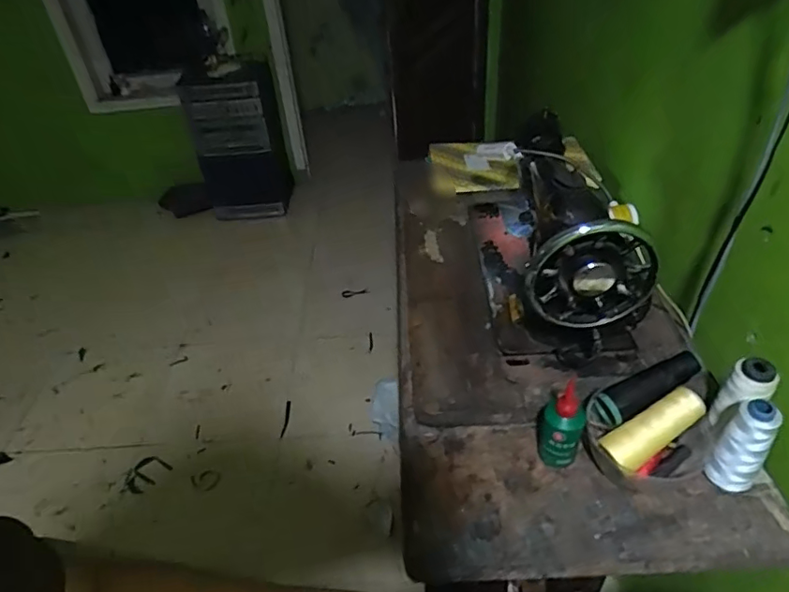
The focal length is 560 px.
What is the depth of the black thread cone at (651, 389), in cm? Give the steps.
Edges: (590, 419), (699, 360)
True size ≈ 13.3 cm
Size in pixels = sqrt((699 - 590)^2 + (419 - 360)^2) = 124 px
Depth = focal length * true size / size in pixels = 560 * 13.3 / 124 = 60.1 cm
